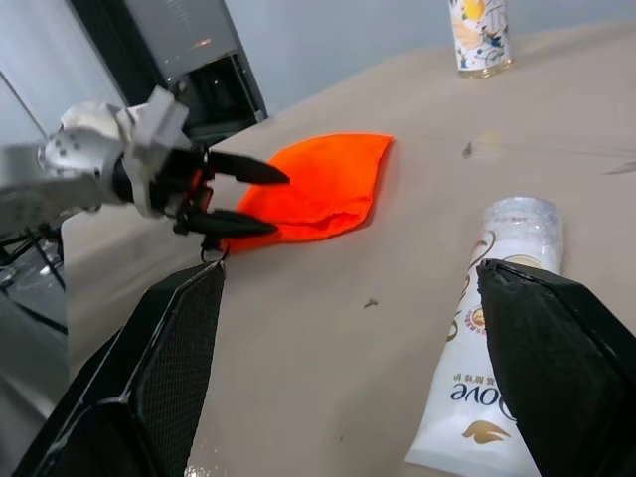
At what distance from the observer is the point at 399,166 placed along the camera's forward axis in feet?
1.255

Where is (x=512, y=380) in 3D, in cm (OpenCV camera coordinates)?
(4.1, 2.9, 8.1)

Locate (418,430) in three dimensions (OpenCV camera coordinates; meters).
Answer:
(0.042, 0.076, 0.155)

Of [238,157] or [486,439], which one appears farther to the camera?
[238,157]

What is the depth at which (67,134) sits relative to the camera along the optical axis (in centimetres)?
32.2

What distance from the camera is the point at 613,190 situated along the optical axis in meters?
0.250

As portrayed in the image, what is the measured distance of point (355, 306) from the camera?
9.27 inches

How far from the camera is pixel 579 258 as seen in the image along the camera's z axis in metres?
0.214

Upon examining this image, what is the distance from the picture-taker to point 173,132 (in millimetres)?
280

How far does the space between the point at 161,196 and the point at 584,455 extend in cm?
30.8

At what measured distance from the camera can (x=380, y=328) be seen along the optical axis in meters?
0.214

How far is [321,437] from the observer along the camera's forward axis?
0.561ft

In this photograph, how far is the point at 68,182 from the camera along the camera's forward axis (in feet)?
1.023

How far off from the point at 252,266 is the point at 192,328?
0.791 feet

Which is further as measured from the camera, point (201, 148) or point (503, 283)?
point (201, 148)

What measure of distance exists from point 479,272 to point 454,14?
52.1 centimetres

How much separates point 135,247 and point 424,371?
14.24 inches

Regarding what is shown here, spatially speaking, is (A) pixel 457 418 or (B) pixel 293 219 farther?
(B) pixel 293 219

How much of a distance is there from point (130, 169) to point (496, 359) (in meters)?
0.275

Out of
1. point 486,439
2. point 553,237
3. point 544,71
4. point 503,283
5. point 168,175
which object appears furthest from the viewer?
point 544,71

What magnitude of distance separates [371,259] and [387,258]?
0.038 ft

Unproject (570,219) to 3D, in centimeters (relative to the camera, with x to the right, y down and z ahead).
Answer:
(16.0, -1.3, 24.2)

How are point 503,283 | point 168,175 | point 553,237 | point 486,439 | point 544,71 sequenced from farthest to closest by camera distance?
point 544,71
point 168,175
point 553,237
point 486,439
point 503,283
